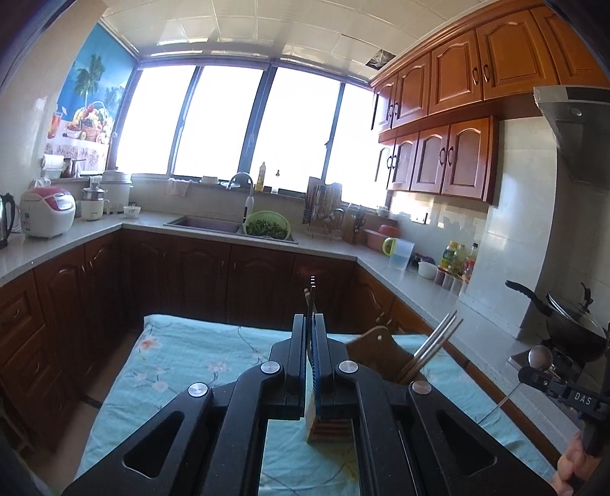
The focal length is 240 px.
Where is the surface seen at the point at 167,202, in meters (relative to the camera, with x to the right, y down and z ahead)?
(-1.053, -0.437, 1.492)

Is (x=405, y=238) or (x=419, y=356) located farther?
(x=405, y=238)

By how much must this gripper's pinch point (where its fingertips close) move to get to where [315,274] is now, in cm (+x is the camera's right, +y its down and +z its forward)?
(3.7, 4.1, 118.1)

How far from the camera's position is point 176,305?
3.941 ft

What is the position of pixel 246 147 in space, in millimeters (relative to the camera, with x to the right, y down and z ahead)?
(-493, -900, 1656)

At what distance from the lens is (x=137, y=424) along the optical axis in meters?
0.203

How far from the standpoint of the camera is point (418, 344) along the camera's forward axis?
58.1 centimetres

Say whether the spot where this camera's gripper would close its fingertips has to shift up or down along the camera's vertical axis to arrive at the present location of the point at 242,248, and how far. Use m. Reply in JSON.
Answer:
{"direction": "up", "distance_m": 0.101}

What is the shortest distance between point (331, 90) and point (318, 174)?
799 mm

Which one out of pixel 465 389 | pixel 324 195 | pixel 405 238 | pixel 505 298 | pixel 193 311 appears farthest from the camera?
pixel 405 238

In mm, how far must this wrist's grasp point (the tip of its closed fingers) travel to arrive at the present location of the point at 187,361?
361

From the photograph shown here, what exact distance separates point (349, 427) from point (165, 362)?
1.086 ft

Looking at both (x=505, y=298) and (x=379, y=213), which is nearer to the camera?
(x=505, y=298)

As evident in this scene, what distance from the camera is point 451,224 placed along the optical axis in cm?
126.0

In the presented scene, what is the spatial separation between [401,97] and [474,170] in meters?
0.801

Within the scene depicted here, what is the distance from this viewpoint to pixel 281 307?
1.335 m

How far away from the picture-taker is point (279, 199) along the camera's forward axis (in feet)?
5.455

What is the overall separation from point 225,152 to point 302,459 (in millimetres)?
1935

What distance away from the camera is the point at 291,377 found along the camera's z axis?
7.6cm

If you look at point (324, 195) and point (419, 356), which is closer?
point (419, 356)

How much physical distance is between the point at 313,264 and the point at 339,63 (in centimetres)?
164.6

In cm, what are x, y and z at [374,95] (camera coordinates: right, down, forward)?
(56.3, -141.2, 158.4)

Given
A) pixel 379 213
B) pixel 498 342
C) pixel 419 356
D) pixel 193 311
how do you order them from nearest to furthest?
pixel 419 356 → pixel 498 342 → pixel 193 311 → pixel 379 213

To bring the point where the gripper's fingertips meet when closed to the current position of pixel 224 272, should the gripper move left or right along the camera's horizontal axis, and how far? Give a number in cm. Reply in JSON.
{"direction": "left", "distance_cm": 45.1}

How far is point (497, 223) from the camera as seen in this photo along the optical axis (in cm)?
72.7

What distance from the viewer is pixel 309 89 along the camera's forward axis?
1608 mm

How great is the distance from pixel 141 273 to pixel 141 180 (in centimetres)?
83.4
